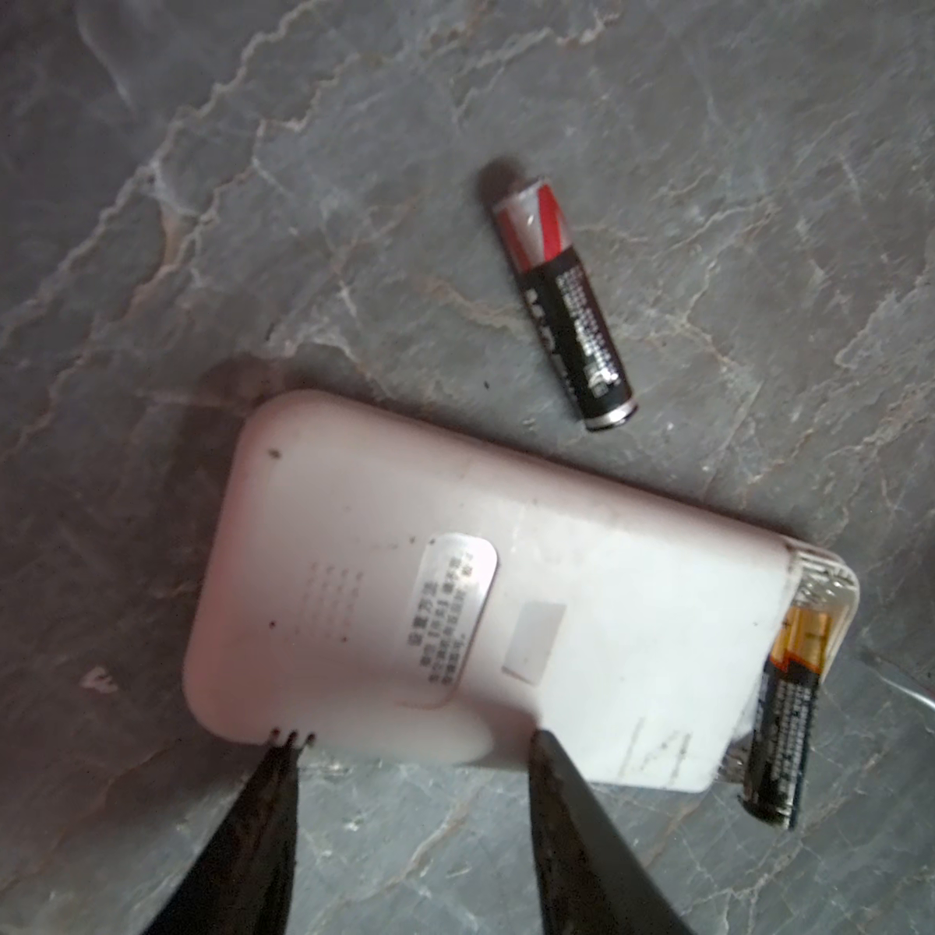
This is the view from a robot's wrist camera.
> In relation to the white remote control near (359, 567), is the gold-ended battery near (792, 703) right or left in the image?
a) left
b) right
b
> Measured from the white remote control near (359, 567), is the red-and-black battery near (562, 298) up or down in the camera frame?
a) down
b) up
b
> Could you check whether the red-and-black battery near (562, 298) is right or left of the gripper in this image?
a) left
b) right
b
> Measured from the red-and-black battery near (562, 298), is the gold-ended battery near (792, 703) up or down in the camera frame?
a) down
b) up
a
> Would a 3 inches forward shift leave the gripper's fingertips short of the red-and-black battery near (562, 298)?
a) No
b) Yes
a
